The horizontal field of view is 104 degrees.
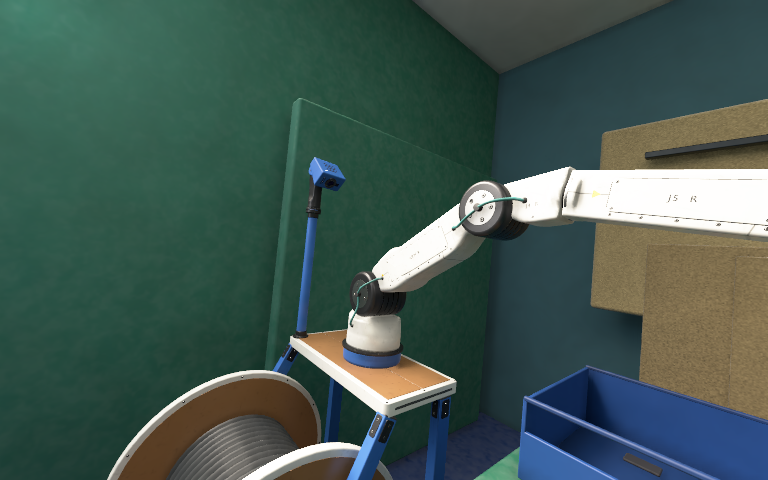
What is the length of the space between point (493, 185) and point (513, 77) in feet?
7.430

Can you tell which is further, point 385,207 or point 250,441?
point 385,207

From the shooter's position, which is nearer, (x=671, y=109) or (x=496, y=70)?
(x=671, y=109)

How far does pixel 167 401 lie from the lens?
1094mm

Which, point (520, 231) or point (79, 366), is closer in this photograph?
point (520, 231)

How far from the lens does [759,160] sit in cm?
119.5

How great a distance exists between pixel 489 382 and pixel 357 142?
6.452 feet

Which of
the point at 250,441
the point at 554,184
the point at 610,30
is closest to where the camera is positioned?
the point at 554,184

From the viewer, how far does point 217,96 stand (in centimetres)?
116.5

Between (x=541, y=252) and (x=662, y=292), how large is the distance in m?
0.722

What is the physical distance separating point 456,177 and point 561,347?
49.86 inches

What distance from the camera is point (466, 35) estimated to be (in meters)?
2.041

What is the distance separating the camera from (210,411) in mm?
817

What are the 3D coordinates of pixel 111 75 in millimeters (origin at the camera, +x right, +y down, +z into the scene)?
(-884, -533, 972)

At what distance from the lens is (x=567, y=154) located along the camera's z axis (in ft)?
6.496

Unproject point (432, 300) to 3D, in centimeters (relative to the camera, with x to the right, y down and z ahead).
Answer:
(29.0, 36.1, 179.0)

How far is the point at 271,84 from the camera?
1.293m

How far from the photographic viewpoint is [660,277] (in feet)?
4.529

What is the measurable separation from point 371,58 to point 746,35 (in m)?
1.801

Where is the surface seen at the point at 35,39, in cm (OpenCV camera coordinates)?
(-100.8, -58.0, 86.7)

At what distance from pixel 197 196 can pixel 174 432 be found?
771 millimetres

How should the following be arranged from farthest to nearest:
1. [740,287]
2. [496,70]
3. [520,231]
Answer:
[496,70] > [740,287] > [520,231]

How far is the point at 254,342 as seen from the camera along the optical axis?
1.282m
